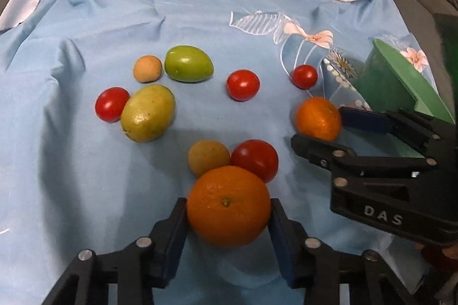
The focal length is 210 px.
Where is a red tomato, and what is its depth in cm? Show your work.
Position in the image: (254, 159)
Edge pixels: (236, 146), (278, 169)
Apparent size = sqrt((278 - 236)**2 + (169 - 146)**2) = 48 px
Real size ~ 3.1 cm
Depth = focal length * real size / apparent size = 210 * 3.1 / 48 = 13.6 cm
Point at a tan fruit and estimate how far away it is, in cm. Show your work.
Position in the image: (208, 156)
Edge pixels: (187, 164), (226, 147)
Apparent size = sqrt((226 - 187)**2 + (164 - 147)**2) = 43 px
Real size ~ 2.7 cm
Depth = focal length * real size / apparent size = 210 * 2.7 / 43 = 13.2 cm
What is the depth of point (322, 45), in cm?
21.6
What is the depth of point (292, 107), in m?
0.19
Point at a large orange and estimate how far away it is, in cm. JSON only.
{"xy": [228, 205], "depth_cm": 9.3}
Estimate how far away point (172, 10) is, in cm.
22.4
